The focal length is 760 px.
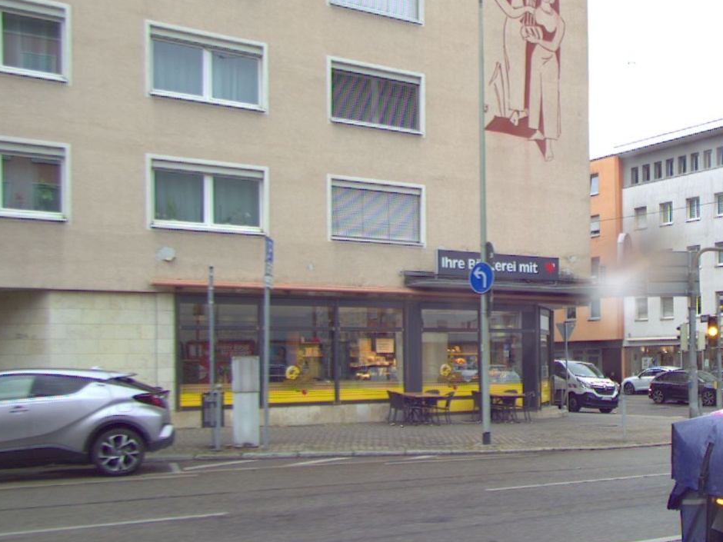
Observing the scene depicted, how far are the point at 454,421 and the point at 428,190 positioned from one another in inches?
235

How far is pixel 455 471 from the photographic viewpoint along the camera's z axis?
10.2 m

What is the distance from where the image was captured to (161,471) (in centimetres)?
1135

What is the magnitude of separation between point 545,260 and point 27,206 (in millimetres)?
12193

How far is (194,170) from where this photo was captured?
1836 centimetres

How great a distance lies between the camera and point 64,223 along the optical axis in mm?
17168

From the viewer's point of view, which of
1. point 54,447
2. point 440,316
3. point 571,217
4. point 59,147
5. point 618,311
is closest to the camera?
point 54,447

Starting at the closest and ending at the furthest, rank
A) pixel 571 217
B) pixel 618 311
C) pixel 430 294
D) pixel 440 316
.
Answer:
pixel 430 294 → pixel 571 217 → pixel 440 316 → pixel 618 311

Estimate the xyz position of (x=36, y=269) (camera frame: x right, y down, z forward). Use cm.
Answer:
(-647, 3, 1692)

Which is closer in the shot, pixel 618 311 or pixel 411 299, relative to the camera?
pixel 411 299

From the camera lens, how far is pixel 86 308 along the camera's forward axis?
17255mm

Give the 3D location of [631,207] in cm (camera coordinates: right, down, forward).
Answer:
(1819, -430, 4966)

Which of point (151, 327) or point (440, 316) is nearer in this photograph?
point (151, 327)

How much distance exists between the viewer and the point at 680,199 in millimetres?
46239

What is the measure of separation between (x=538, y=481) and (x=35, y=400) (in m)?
7.02

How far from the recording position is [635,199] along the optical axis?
4905cm

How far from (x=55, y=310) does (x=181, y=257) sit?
268cm

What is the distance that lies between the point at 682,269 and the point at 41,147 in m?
17.8

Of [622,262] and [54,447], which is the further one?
[622,262]

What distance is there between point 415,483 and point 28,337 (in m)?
10.9

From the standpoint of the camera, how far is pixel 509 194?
69.3 feet

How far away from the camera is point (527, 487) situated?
28.4 ft

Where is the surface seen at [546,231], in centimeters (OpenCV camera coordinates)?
(533, -112, 2143)
